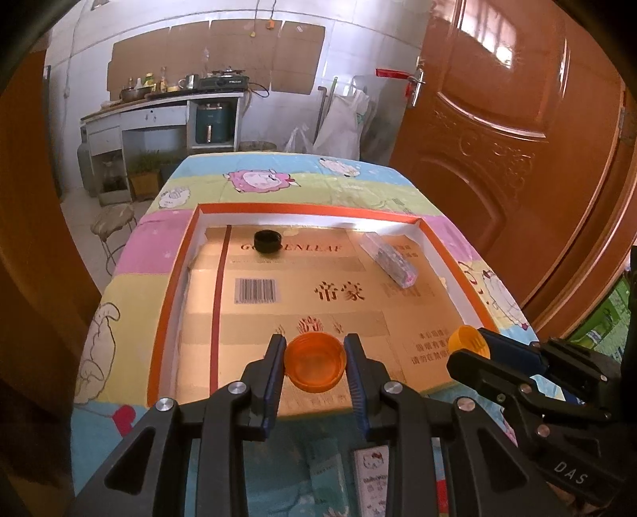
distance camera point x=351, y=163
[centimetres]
55.3 centimetres
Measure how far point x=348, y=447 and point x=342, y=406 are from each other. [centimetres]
3.2 centimetres
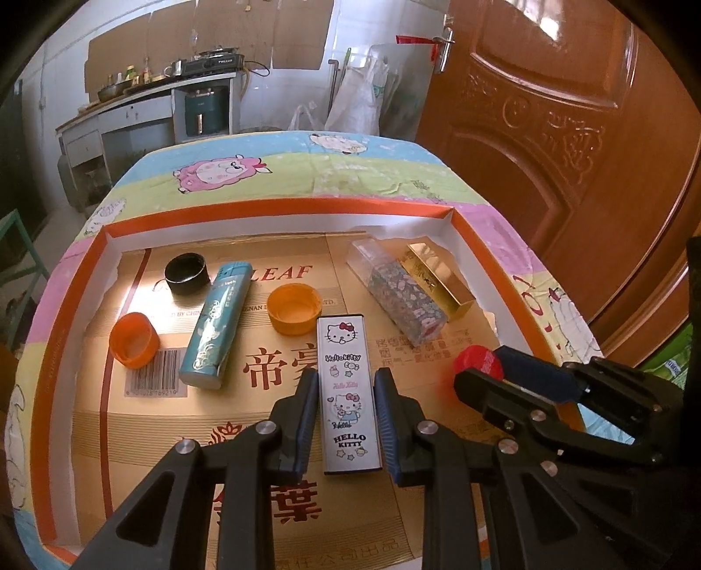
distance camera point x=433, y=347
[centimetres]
15.5 centimetres
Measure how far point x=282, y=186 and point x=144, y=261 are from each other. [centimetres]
15.9 centimetres
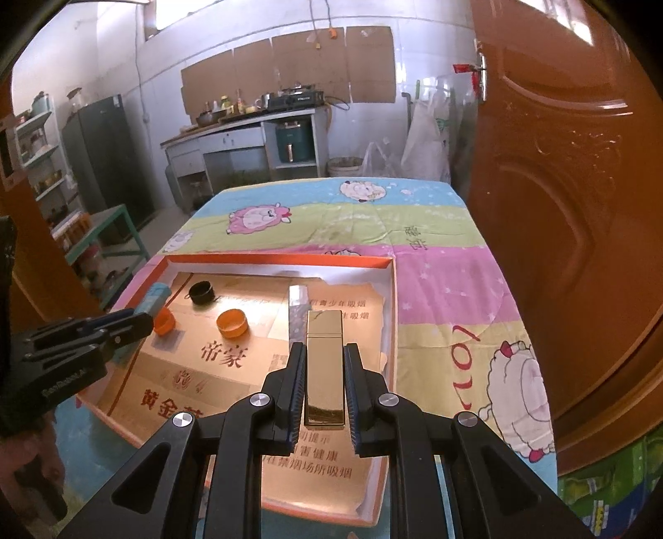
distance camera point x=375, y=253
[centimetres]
31.3 centimetres
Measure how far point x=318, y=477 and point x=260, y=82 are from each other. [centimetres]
225.1 centimetres
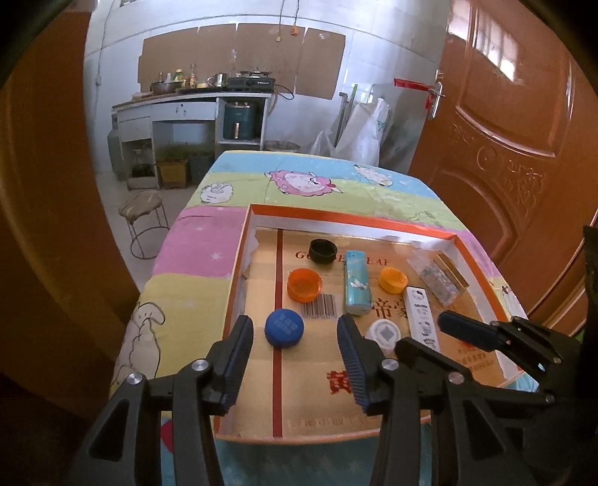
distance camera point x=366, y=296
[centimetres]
19.2 centimetres
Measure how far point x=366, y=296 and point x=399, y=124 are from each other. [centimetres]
161.2 centimetres
